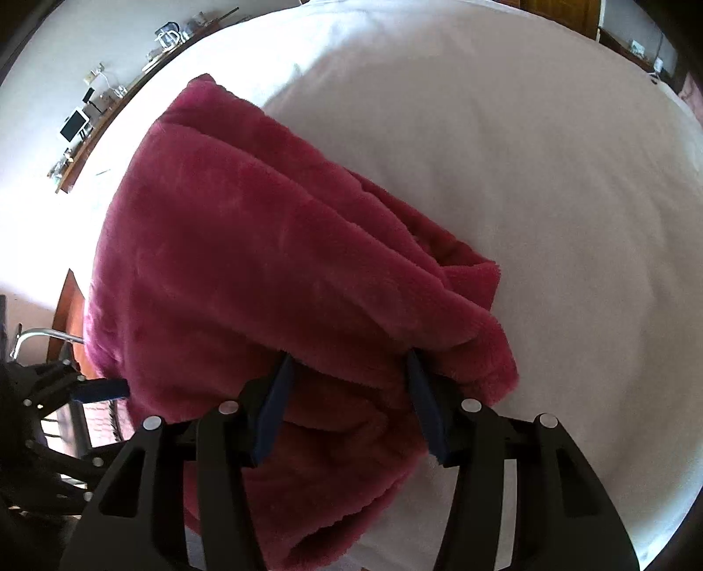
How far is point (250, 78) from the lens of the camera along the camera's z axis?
268mm

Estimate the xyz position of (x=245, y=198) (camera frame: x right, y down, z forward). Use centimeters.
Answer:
(-4.1, -3.5, 10.0)

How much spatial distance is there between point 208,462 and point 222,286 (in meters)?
0.07

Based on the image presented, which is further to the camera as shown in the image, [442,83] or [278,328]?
[442,83]

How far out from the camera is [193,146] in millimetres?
108

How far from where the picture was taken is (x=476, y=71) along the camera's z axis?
6.69 inches

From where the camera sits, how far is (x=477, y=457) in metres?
0.05

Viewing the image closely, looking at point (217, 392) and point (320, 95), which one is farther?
point (320, 95)

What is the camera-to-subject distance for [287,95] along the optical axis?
230mm

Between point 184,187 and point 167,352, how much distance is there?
0.08 m

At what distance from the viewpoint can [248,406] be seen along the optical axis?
7.7 centimetres

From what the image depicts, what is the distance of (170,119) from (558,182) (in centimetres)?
26.5

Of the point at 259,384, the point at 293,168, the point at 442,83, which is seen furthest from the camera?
the point at 442,83

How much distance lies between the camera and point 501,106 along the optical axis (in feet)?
0.52

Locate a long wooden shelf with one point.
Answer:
[110, 114]

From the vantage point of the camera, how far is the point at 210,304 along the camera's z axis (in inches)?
4.31

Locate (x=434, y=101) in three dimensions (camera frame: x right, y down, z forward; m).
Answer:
(0.070, -0.151, 0.176)
